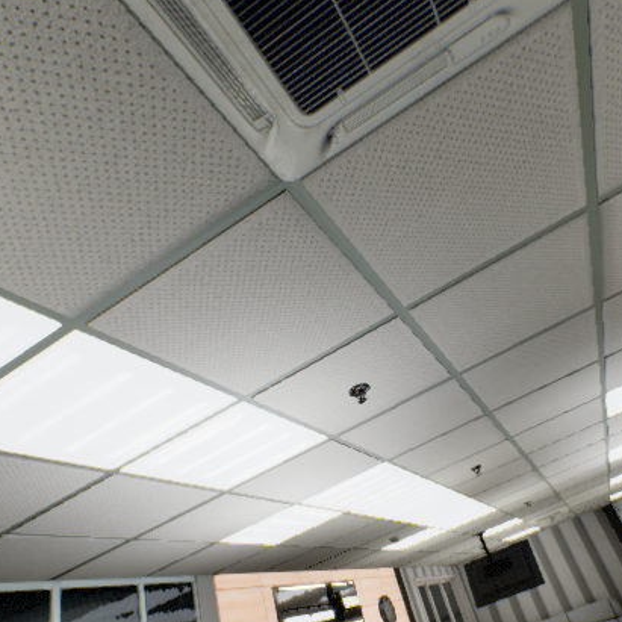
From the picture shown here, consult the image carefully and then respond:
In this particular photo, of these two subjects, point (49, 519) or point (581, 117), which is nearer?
point (581, 117)

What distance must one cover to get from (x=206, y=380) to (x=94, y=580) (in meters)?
3.48

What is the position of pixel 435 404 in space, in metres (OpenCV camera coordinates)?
(0.93, 0.71, 3.46)

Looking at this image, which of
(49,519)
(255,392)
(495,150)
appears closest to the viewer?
(495,150)

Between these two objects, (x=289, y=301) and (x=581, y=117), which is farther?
(x=289, y=301)

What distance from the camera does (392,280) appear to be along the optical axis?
7.27ft

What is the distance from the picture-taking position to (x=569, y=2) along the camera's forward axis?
1.42m

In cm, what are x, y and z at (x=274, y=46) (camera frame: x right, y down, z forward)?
(-8, -64, 131)

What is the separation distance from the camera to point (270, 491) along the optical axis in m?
4.01

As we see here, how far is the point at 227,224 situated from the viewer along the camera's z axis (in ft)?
5.88

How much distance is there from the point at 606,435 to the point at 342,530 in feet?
12.0

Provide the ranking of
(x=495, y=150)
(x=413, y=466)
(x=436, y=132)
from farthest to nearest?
(x=413, y=466) → (x=495, y=150) → (x=436, y=132)

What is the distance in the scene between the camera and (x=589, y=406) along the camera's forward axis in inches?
177

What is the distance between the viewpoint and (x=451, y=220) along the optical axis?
6.56 ft

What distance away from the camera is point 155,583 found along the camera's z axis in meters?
5.20

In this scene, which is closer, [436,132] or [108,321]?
[436,132]

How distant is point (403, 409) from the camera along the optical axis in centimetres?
338

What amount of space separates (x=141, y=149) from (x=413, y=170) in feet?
2.88

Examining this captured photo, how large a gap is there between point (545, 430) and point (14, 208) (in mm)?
4880

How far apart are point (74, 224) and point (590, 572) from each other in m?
15.4

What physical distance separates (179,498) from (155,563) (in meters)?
1.72

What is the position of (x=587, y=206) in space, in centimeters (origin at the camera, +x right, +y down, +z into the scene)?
(128, -48, 214)

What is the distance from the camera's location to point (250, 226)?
180 cm
